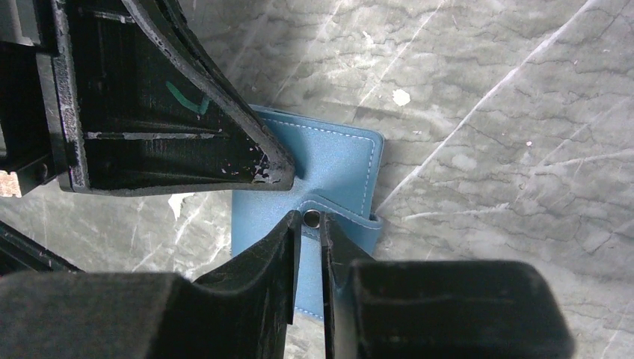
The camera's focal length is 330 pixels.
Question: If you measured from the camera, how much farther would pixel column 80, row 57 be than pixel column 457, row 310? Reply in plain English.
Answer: About 7.0 centimeters.

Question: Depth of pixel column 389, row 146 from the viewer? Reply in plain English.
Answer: Approximately 15.3 centimeters.

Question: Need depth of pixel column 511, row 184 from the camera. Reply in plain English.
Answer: Pixel column 511, row 184 sits about 13.8 centimeters away.

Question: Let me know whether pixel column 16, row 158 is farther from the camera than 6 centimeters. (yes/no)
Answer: yes

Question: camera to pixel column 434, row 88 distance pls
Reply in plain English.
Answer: The depth is 13.8 centimeters.

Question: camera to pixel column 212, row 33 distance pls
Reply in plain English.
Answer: Around 16.8 centimeters.

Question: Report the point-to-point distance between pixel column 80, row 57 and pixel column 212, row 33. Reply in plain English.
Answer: Straight line: 7.8 centimeters.

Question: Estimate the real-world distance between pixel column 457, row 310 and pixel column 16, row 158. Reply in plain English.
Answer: ~13.3 centimeters

